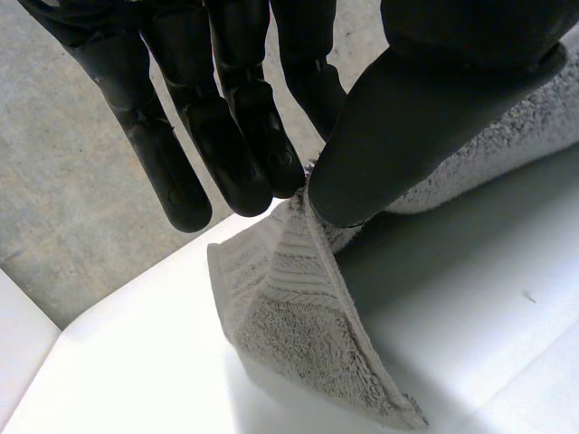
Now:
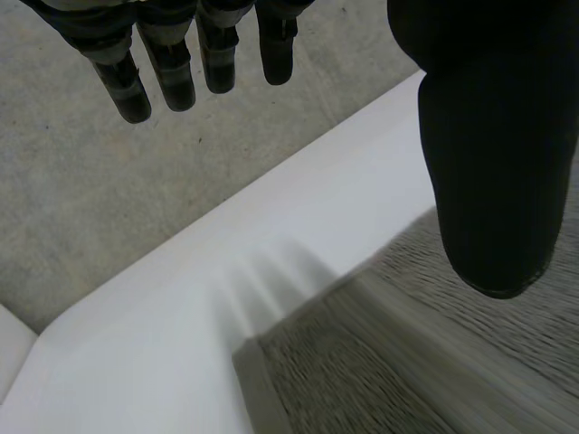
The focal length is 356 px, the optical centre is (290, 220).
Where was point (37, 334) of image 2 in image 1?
[61, 329]
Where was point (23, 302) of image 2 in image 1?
[51, 301]
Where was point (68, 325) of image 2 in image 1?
[88, 320]
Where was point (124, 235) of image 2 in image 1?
[140, 244]
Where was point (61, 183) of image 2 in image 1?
[89, 197]
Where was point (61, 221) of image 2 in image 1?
[87, 231]
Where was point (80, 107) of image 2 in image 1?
[108, 133]
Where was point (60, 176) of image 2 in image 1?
[88, 192]
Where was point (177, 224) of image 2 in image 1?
[187, 236]
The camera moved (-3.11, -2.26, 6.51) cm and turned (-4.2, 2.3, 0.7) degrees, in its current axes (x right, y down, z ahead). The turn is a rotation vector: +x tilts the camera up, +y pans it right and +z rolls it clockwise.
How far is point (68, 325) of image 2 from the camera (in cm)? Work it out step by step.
In image 1: (88, 320)
Lens distortion: small
Without the rotation = (88, 320) rotated by (4.2, -2.3, -0.7) degrees = (74, 297)
Parallax in y = 297 - 325 = -28 px
Pixels from centre = 297 - 220 = 77 px
Depth = (focal length * move down - pixels from centre * move ahead) / parallax = (356 * (-2.26) - 77 * 6.51) / (-28) = (-804.56 - 501.27) / (-28) = -1305.83 / (-28) = 46.6 cm
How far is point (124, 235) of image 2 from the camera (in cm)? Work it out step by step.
In image 1: (140, 244)
Lens distortion: small
Without the rotation = (140, 244) rotated by (4.2, -2.3, -0.7) degrees = (123, 220)
Parallax in y = 220 - 235 = -15 px
Pixels from centre = 220 - 220 = 0 px
Depth = (focal length * move down - pixels from centre * move ahead) / parallax = (356 * (-2.26) - 0 * 6.51) / (-15) = (-804.56 - 0) / (-15) = -804.56 / (-15) = 53.6 cm
